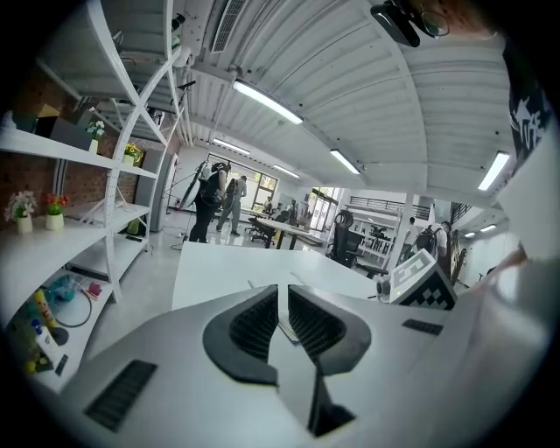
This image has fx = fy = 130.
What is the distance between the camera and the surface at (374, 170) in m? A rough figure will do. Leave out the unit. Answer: 3.2
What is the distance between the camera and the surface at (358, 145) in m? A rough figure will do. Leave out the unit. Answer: 2.5
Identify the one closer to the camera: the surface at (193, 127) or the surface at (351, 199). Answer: surface at (193, 127)
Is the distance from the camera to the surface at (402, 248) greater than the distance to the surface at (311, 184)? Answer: No.
